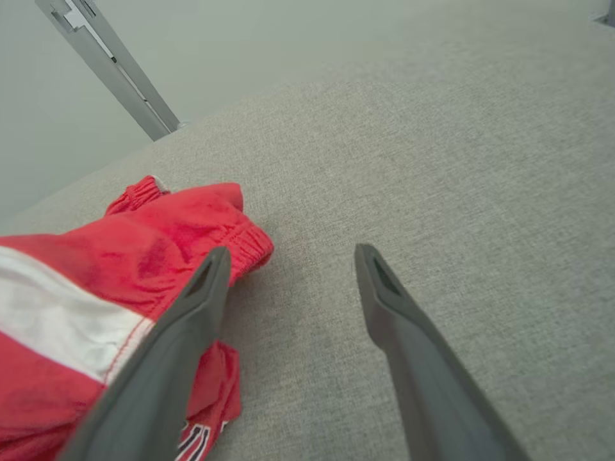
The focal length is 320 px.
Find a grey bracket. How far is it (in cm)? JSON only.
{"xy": [88, 32], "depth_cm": 52.5}
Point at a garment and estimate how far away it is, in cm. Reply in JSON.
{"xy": [14, 315], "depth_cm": 10.1}
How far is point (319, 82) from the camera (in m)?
0.30
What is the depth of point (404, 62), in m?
0.27
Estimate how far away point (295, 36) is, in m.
0.58
